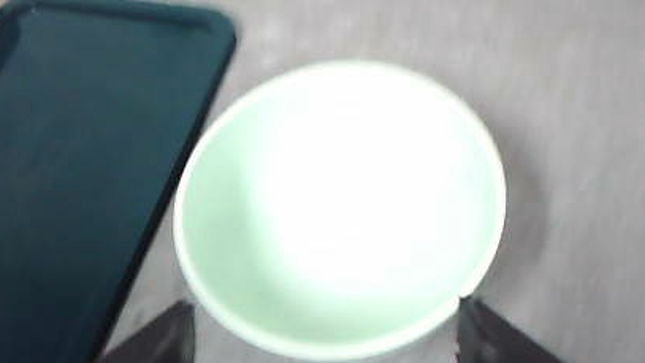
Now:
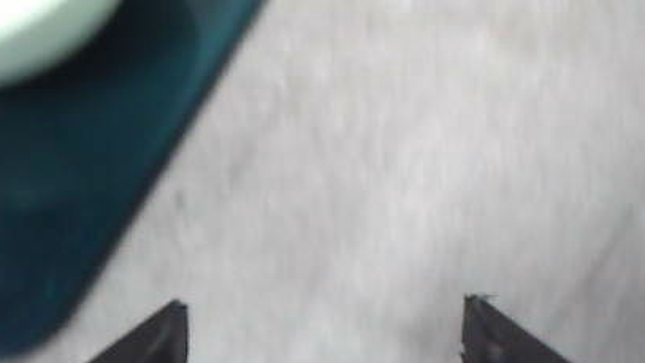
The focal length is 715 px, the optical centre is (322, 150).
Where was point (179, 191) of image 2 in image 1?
[139, 311]
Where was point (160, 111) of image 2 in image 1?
[118, 257]
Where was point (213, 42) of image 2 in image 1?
[150, 198]
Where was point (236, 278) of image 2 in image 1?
out of view
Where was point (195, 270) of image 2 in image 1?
out of view
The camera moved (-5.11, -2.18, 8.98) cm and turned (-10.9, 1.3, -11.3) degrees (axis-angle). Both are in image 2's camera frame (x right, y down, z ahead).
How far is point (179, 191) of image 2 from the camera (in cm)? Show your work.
In image 1: (139, 311)
Lens distortion: small
Corrected for the turn = (139, 311) rotated by (10.9, -1.3, 11.3) degrees = (111, 134)
Parallax in x = 111 − 179 = -68 px
Pixels from centre = 111 − 322 = -211 px
Depth = (focal length × move right − pixels from centre × move ahead) ÷ parallax = (715 × (-5.11) − (-211) × 8.98) ÷ (-68) = (-3653.65 − (-1894.78)) ÷ (-68) = -1758.87 ÷ (-68) = 25.9 cm
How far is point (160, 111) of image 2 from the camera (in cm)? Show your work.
In image 1: (118, 257)
Lens distortion: small
Corrected for the turn = (118, 257) rotated by (10.9, -1.3, 11.3) degrees = (98, 78)
Parallax in x = 98 − 160 = -62 px
Pixels from centre = 98 − 322 = -224 px
Depth = (focal length × move right − pixels from centre × move ahead) ÷ parallax = (715 × (-5.11) − (-224) × 8.98) ÷ (-62) = (-3653.65 − (-2011.52)) ÷ (-62) = -1642.13 ÷ (-62) = 26.5 cm
